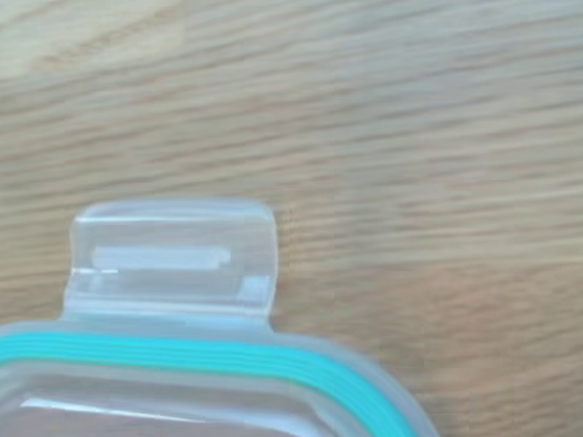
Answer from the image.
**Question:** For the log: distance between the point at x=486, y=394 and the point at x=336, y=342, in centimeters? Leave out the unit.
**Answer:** 3.0

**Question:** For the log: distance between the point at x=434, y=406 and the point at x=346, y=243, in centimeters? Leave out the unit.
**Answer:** 3.6

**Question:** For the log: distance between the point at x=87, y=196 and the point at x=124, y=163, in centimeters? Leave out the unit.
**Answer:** 1.2

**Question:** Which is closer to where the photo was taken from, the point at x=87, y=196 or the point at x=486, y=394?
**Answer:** point at x=486, y=394

